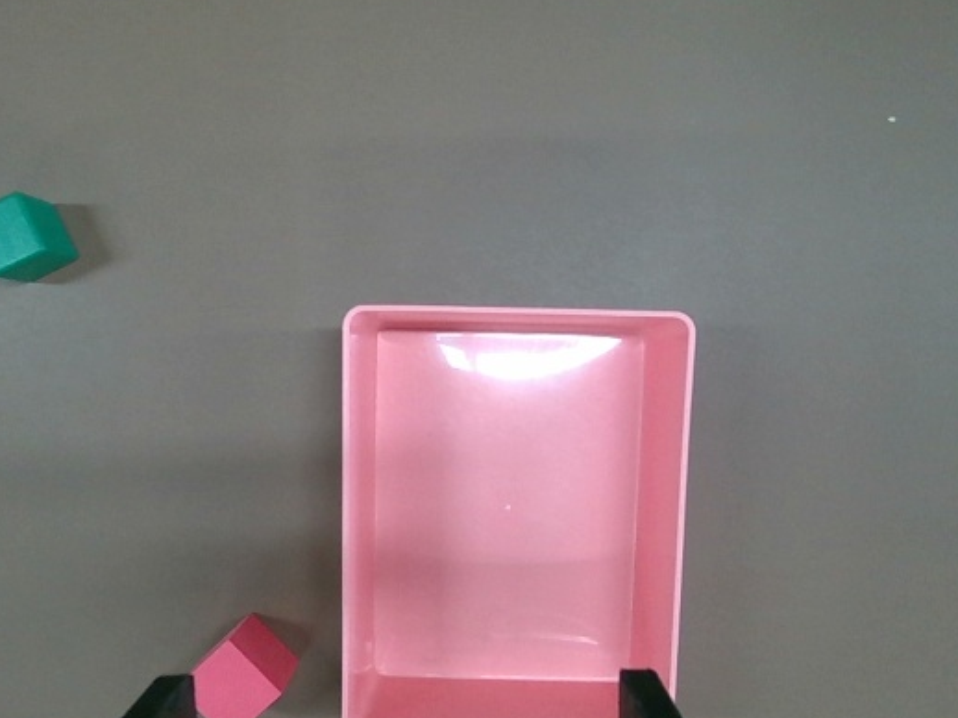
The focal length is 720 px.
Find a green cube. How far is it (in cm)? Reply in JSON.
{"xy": [21, 239], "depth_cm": 53.8}
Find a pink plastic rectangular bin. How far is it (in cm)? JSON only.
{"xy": [515, 437], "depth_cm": 58.9}
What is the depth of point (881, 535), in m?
0.593
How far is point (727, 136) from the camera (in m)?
0.563
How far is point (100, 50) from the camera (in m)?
0.568
